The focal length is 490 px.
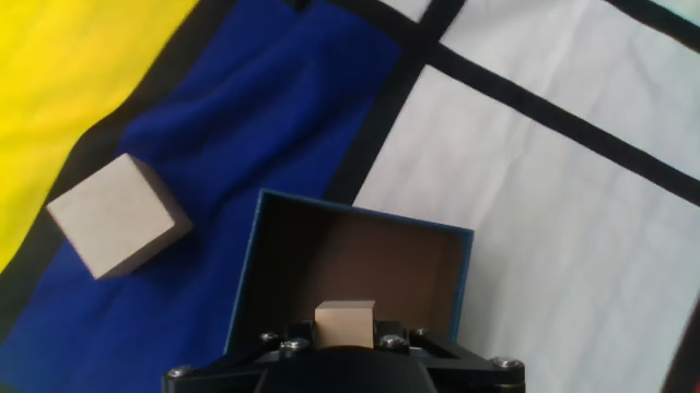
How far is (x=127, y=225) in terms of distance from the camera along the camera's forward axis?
1.063 feet

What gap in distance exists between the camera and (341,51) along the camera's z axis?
39.4 cm

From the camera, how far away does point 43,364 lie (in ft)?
1.176

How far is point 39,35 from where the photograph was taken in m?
0.382

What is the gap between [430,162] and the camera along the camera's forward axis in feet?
1.305

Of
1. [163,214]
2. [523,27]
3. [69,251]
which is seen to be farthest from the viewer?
[523,27]

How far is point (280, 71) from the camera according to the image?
38.1 cm

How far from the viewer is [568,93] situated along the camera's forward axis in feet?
1.352

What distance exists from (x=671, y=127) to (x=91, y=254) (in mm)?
454

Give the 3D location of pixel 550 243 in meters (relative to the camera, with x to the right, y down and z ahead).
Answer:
(0.158, 0.042, 0.397)

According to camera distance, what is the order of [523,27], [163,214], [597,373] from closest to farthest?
1. [163,214]
2. [597,373]
3. [523,27]

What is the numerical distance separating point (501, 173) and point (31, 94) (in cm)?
37.1

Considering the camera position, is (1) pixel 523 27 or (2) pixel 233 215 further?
(1) pixel 523 27

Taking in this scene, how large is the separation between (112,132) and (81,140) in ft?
0.076

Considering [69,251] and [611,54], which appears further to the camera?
[611,54]

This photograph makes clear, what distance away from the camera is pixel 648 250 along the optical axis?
1.319 ft

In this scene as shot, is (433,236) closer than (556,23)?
Yes

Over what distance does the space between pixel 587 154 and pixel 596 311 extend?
0.416ft

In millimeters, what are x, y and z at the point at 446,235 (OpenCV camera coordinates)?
(70, 32, 371)

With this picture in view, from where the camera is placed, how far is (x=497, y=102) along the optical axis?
407 millimetres

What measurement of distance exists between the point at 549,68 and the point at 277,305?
11.54 inches

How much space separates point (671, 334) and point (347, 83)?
327mm

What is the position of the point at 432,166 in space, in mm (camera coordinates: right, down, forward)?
(64, -21, 398)
